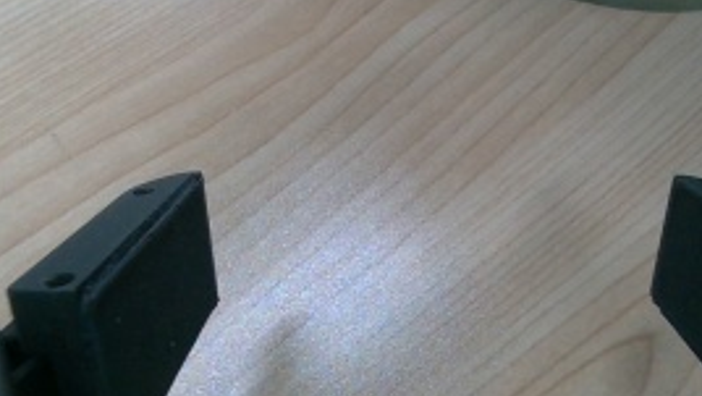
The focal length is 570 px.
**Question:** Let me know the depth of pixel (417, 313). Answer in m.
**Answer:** 0.13 m

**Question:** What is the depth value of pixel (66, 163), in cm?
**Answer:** 15 cm

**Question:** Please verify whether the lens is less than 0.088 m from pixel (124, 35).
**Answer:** no

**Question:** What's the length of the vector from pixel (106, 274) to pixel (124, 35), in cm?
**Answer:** 12 cm

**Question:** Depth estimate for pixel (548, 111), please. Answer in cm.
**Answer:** 15 cm

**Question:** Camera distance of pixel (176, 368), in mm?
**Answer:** 88 mm

